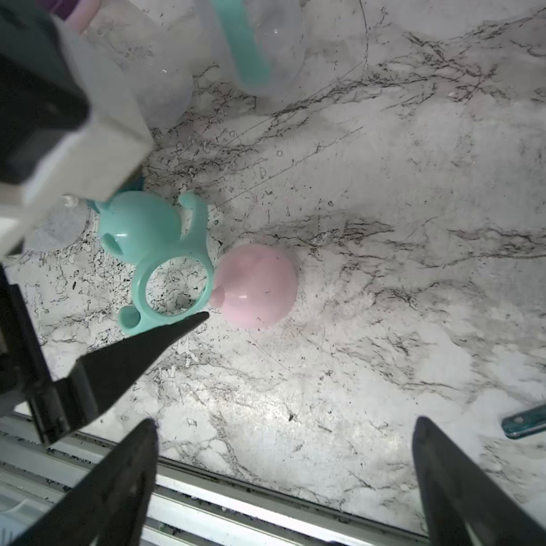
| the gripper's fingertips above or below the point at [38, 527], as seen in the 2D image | above |
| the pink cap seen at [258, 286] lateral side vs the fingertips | left |
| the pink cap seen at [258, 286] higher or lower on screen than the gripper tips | higher |
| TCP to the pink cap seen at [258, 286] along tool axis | 0.13 m |
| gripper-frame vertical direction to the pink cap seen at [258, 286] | down |
